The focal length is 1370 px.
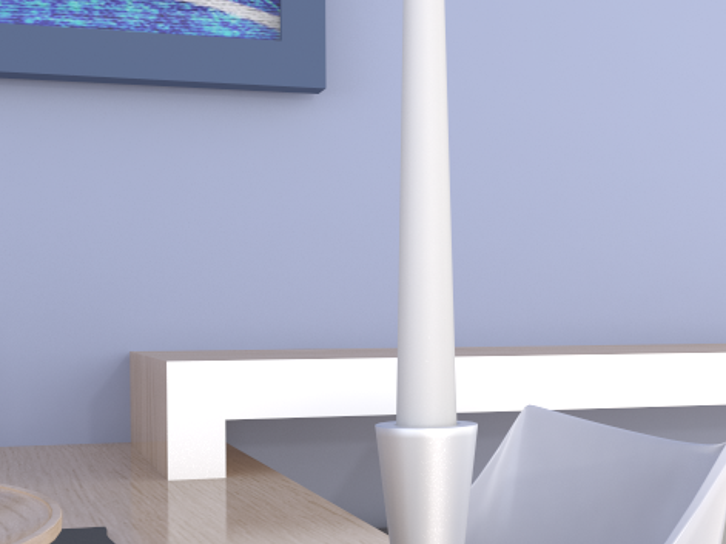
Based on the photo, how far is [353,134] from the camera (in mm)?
1954

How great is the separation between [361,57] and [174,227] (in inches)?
14.0

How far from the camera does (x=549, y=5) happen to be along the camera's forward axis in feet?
6.67

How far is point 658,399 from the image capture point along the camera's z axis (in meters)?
1.56

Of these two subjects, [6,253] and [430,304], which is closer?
[430,304]

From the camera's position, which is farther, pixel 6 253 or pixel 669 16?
pixel 669 16

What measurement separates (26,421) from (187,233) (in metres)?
0.32

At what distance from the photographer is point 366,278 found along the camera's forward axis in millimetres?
1951

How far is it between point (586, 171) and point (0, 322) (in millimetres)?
858

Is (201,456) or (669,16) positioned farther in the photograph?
(669,16)

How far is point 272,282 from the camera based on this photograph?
192cm

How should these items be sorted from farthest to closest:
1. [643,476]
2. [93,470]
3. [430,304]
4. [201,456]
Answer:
1. [93,470]
2. [201,456]
3. [643,476]
4. [430,304]

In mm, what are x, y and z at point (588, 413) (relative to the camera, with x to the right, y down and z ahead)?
(338, 213, 2027)

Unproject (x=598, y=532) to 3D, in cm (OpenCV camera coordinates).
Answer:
(23, 25, 129)

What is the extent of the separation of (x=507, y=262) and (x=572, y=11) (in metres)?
0.39

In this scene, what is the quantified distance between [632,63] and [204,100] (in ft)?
2.13

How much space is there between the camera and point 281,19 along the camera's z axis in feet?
6.11

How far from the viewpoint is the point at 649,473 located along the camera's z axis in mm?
1238

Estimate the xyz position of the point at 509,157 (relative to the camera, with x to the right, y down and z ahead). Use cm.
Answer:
(22, -17, 201)

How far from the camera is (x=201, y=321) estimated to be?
189 centimetres

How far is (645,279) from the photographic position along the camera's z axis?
2.06 m

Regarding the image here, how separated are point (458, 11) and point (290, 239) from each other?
1.36ft

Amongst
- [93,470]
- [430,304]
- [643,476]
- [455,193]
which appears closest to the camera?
[430,304]
